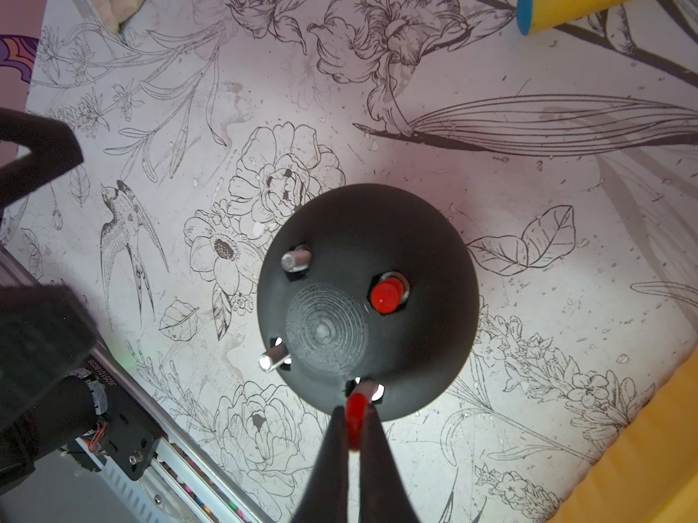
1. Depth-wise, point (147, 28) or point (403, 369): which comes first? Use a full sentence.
Comparing point (147, 28) with point (403, 369), the nearer to the camera is point (403, 369).
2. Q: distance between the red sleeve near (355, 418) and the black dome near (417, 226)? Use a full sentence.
Measured in 3D, the distance from the red sleeve near (355, 418) to the black dome near (417, 226) is 7.3 centimetres.
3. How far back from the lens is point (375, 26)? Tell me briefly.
The depth at point (375, 26) is 21.0 centimetres.
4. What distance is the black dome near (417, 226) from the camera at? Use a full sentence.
By my estimate, the black dome near (417, 226) is 12.5 centimetres from the camera.
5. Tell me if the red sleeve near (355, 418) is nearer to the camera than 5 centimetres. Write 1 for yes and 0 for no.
0
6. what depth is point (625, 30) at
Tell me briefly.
The camera sees point (625, 30) at a depth of 16.5 centimetres.
